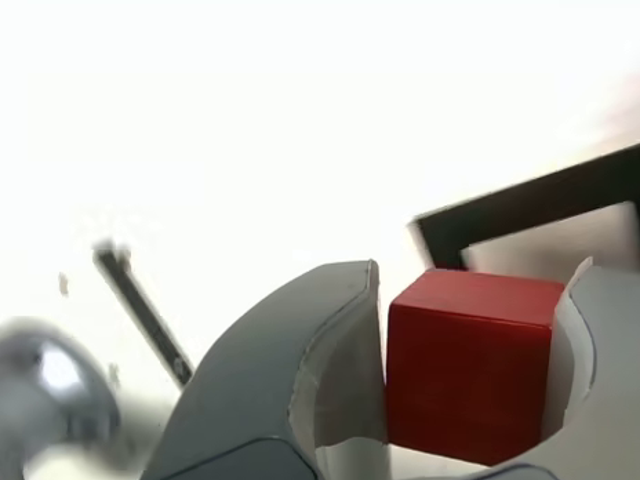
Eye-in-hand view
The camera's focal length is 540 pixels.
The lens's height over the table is 20.4 centimetres.
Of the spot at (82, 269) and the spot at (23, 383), the spot at (23, 383) is higher.
